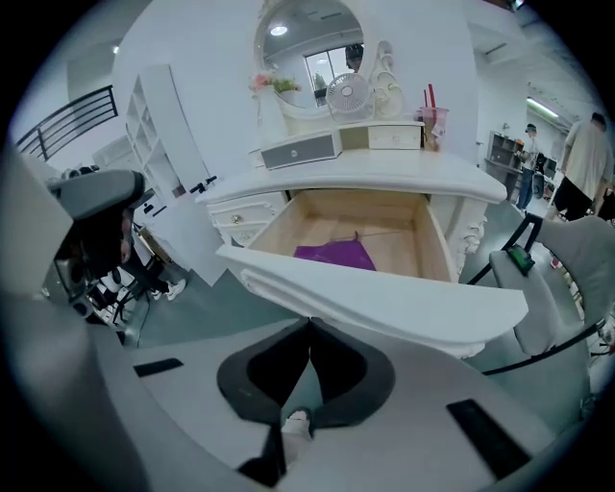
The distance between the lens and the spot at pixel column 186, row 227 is 91 cm.
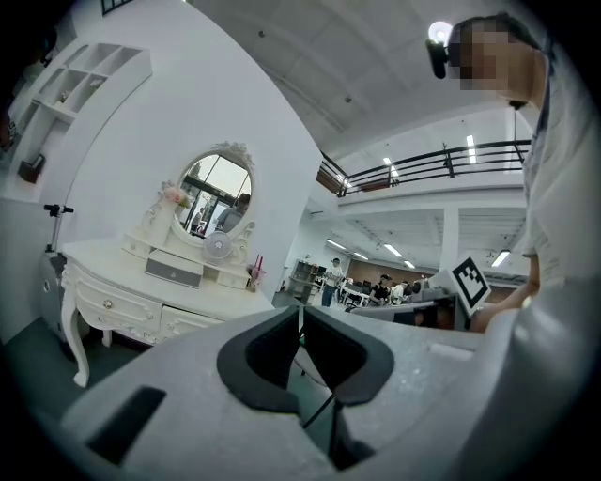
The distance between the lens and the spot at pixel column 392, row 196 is 243 cm.
